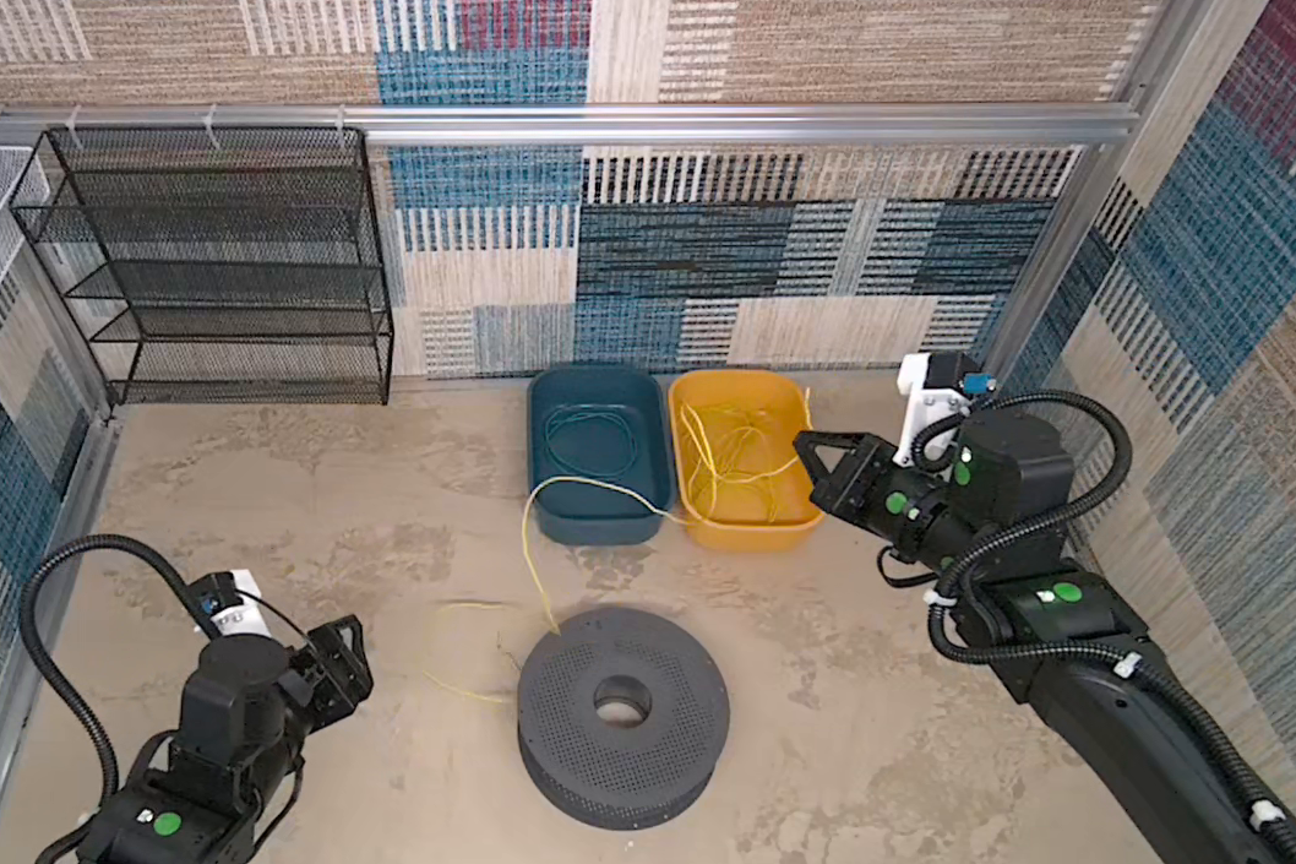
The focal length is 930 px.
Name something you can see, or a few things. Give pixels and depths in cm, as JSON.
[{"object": "dark grey spool", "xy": [624, 713], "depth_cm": 92.6}, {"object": "black wire shelf rack", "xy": [190, 264], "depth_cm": 112.2}]
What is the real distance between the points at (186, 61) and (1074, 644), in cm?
91.4
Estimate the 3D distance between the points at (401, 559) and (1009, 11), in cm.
84.0
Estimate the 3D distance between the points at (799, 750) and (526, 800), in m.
0.272
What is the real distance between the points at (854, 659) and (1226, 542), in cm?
35.5
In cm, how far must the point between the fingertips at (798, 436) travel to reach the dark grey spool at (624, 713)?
33.1
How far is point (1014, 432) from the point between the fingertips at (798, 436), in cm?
20.7
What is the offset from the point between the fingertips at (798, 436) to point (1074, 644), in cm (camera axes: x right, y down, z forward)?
8.4, 12.9, -24.8
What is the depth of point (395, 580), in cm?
104.5
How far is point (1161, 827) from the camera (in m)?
0.484
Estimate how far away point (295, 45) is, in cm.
92.2
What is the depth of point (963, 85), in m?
0.978
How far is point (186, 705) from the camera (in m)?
0.574
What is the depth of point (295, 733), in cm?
67.3
